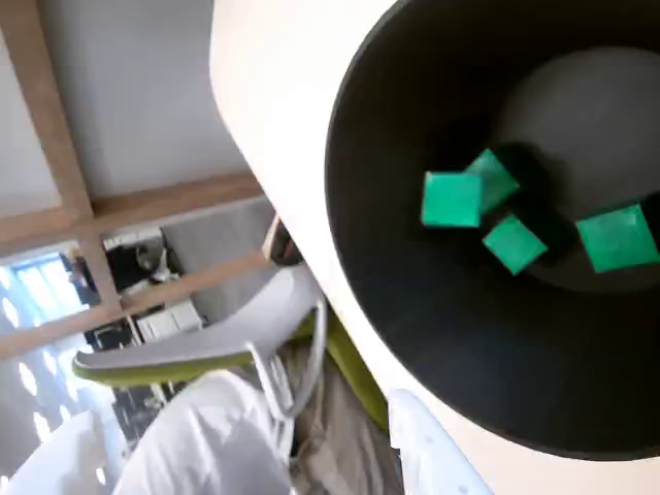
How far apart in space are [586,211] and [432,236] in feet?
0.217

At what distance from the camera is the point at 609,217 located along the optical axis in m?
0.143

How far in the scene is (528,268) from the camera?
0.606 feet

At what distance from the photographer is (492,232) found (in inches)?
7.01

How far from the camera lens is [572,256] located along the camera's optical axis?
0.168 metres

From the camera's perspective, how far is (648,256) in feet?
0.446

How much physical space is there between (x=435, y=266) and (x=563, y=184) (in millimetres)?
67

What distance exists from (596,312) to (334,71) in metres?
0.219

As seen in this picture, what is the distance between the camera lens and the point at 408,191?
0.603 feet

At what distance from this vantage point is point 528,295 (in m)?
0.179

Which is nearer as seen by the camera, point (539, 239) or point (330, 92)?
point (539, 239)

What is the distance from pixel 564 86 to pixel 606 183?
45 millimetres

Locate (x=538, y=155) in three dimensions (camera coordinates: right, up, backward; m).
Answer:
(0.111, 0.054, -0.168)

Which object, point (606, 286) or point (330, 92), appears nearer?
point (606, 286)

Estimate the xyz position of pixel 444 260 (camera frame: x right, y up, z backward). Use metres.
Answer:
(0.078, 0.006, -0.194)

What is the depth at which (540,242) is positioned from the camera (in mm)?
162

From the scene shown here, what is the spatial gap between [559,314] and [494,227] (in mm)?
52

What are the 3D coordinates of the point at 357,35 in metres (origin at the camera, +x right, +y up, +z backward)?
(0.037, 0.153, -0.234)

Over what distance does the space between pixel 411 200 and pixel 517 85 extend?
0.067 meters

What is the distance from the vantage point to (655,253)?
0.133 m
